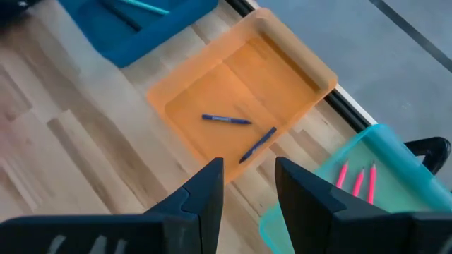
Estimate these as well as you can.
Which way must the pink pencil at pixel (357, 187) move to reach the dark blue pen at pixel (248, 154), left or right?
left
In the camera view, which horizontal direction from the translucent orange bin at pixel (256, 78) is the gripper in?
left
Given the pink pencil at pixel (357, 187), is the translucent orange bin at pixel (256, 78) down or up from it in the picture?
up
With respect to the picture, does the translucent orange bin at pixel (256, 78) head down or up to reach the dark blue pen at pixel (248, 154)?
down
